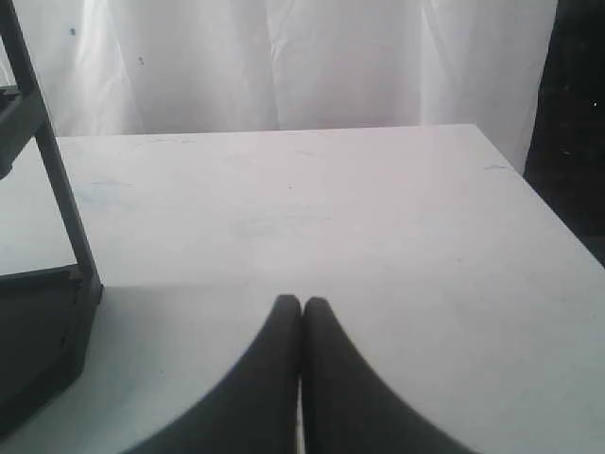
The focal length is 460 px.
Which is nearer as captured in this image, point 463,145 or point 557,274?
point 557,274

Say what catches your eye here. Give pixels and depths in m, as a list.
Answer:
- pale draped curtain (331, 57): 0.666 m

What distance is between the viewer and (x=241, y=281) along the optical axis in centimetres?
41.0

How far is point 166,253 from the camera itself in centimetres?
44.9

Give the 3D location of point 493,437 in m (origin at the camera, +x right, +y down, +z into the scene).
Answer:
(0.118, 0.141, 0.289)

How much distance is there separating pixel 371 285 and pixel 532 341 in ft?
0.412

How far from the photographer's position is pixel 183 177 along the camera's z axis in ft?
1.904

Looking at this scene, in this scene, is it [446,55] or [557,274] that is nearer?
[557,274]

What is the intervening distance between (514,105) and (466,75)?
0.091 m

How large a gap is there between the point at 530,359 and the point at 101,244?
1.287 feet

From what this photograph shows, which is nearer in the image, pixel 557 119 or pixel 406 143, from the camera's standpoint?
pixel 406 143

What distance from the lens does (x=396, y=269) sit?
410 millimetres

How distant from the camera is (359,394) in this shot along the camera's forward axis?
0.245ft

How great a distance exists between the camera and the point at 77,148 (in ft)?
2.242

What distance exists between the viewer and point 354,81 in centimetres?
68.7

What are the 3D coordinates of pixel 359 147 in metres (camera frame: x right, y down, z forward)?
(0.078, -0.082, 0.623)

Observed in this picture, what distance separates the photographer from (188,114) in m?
0.741

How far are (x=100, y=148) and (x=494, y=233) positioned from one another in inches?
21.04
